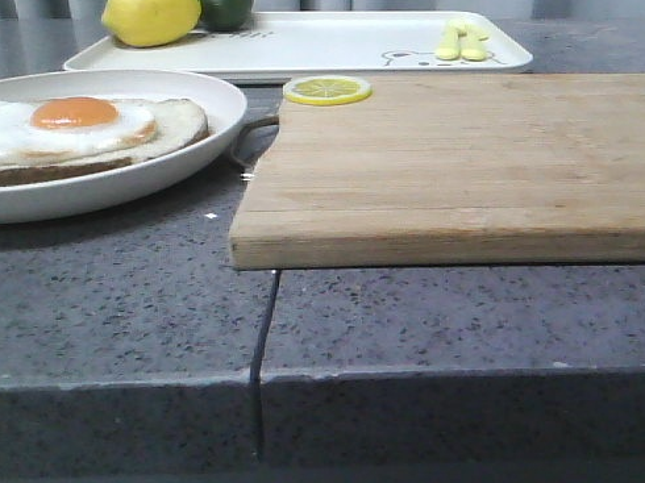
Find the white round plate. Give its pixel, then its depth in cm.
(92, 191), 27.6 cm
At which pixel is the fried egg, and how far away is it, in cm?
(63, 124), 33.3 cm
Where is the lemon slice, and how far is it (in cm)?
(353, 90), 41.4 cm
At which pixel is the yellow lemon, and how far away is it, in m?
(146, 11), 0.589 m
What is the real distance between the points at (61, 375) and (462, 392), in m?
0.127
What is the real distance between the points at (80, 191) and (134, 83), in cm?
18.2
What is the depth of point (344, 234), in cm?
25.6
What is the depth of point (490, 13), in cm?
82.5
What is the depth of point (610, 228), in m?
0.258
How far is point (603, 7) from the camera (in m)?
0.856
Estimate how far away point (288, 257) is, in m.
0.257
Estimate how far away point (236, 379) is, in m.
0.204
